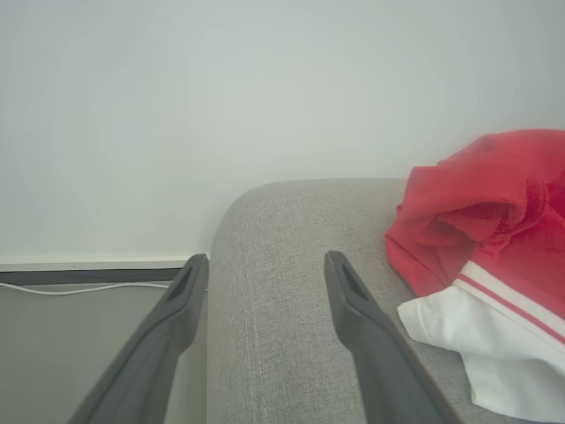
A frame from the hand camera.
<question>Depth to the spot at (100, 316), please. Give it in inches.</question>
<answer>22</answer>
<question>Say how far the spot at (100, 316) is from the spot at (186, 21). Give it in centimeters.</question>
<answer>55</answer>
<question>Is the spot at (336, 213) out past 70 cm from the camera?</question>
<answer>No.</answer>
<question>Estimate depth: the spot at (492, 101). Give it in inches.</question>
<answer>21</answer>
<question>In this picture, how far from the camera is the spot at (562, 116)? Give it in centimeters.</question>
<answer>58</answer>
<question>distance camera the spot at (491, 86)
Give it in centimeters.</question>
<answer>50</answer>
